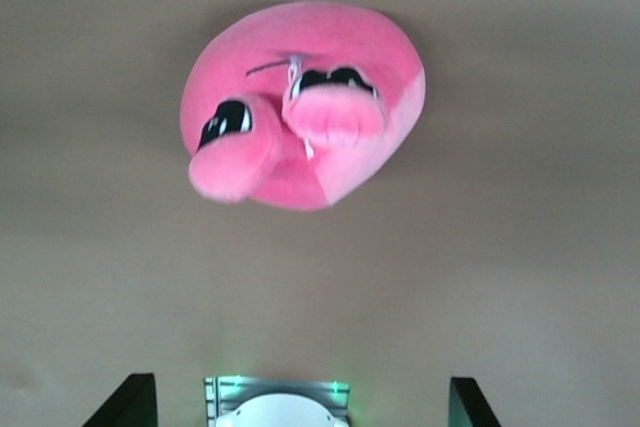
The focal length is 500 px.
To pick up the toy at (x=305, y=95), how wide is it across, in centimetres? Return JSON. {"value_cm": 16.8}
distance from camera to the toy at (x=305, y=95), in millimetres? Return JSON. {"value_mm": 257}
